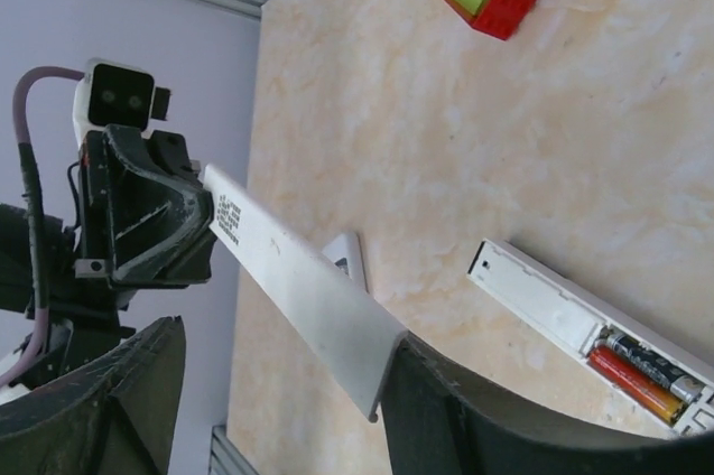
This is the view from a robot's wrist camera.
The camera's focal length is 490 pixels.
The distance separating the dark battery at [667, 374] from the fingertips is 18 centimeters.
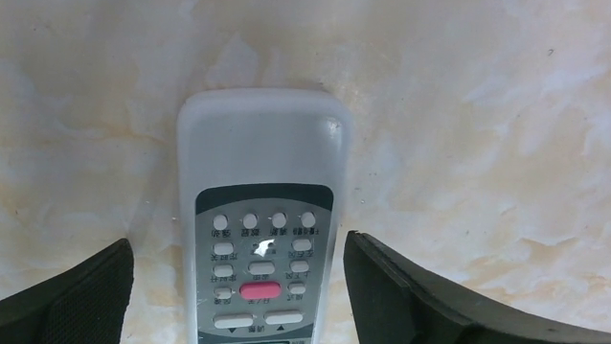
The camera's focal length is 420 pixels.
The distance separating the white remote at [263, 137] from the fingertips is 4 centimeters.
